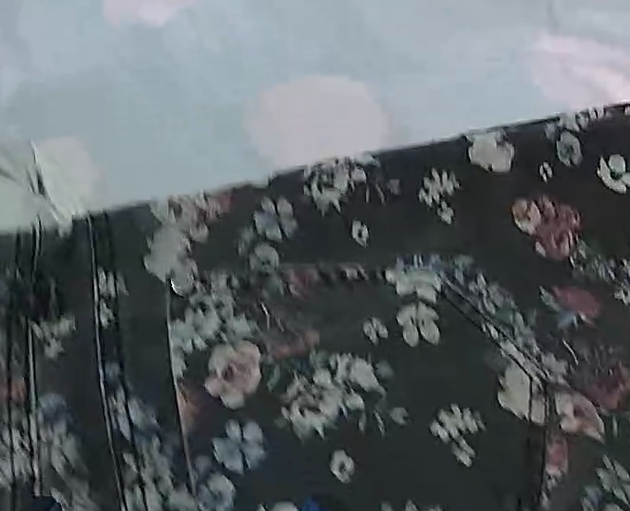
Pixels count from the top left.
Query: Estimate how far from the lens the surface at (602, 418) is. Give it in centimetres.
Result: Somewhere near 22.2 centimetres.
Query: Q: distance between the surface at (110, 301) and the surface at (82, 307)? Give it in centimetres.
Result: I get 1.1 centimetres.
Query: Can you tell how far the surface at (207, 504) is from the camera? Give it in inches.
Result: 8.2 inches.
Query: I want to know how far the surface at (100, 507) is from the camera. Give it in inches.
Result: Somewhere near 8.0 inches.
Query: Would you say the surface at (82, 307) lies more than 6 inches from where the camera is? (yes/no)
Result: Yes.
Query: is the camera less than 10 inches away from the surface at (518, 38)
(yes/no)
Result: No.
